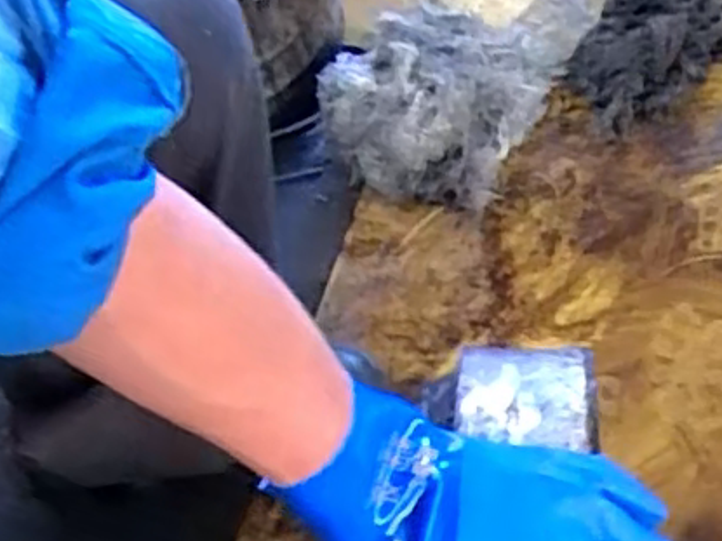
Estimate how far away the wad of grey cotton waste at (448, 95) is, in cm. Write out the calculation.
Opposite edges: (318, 92), (549, 92)
Physical size ≈ 19.6 cm
Size in the image = 549 − 318 = 231 px
Focal length ≈ 1010 px
Distance from the camera = focal length × physical size / size in the image = 1010 × 19.6 / 231 = 85.7 cm
